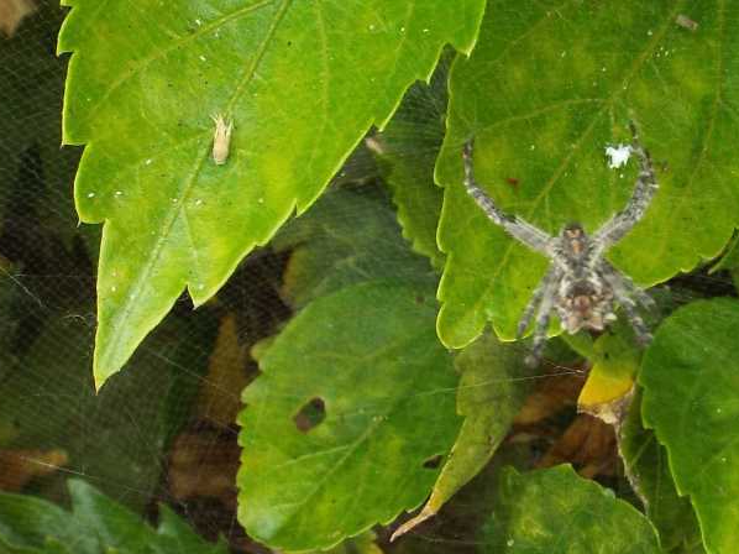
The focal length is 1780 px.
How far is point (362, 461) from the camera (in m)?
0.319
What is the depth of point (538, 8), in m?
0.275
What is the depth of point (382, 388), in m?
0.322
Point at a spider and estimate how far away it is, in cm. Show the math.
Pixel: (576, 261)
Opposite edges: (471, 140), (641, 343)
Size in pixels = √((641 - 471)² + (343 - 140)²) = 265 px
Actual size ≈ 4.3 cm
Distance from the camera = focal length × actual size / size in pixels = 1780 × 4.3 / 265 = 28.9 cm
